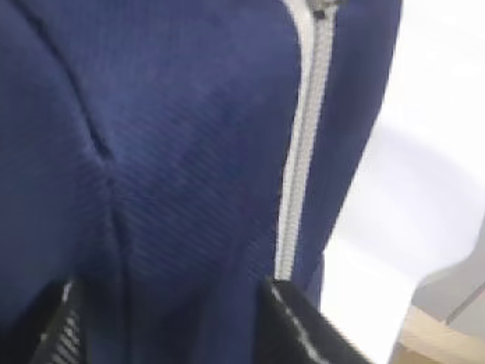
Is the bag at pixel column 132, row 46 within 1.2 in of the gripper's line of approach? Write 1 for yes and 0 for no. 0
